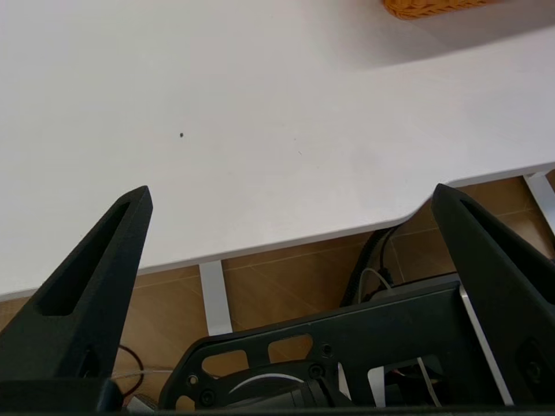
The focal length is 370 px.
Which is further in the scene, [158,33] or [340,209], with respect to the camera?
[158,33]

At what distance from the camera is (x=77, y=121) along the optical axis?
1.188ft

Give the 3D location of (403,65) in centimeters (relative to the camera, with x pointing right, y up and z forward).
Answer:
(13.0, 14.8, 38.9)

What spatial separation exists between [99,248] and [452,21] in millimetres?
451

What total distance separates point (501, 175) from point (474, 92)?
91mm

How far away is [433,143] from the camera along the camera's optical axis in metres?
0.352

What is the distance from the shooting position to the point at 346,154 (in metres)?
0.348

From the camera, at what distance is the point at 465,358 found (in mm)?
279

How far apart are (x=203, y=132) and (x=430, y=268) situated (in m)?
1.024

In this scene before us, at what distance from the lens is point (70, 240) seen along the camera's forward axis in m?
0.315

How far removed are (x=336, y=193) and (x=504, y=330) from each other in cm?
24.9

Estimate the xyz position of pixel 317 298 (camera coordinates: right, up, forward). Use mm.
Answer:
(126, -290, 1191)

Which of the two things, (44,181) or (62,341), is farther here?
(44,181)

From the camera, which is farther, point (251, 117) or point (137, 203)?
point (251, 117)

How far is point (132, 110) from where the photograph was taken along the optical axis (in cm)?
36.7

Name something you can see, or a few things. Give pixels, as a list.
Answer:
- orange-tan basket (432, 7)

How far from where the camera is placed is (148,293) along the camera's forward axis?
1137 mm

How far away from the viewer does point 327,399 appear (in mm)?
256
